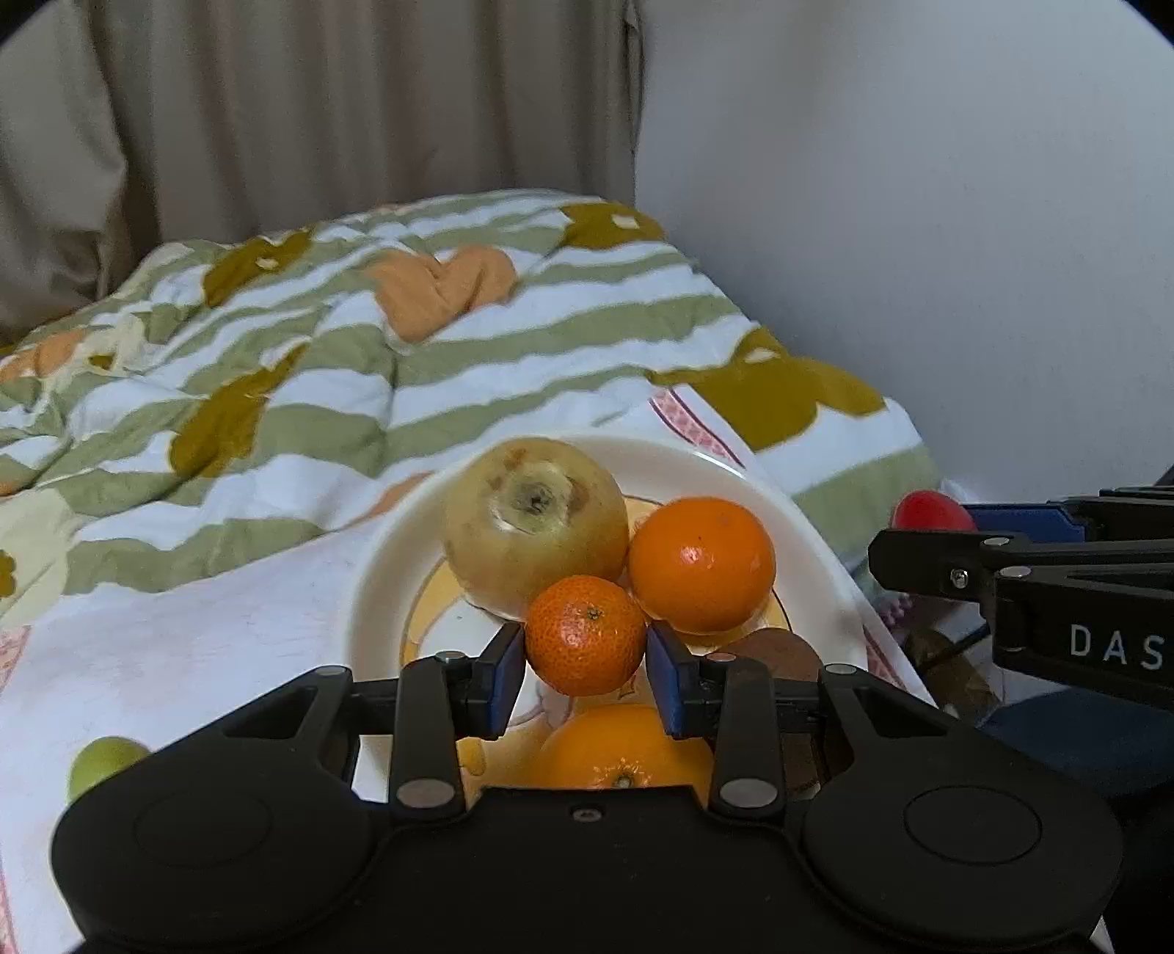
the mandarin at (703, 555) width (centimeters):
5.7
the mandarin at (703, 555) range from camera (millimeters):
198
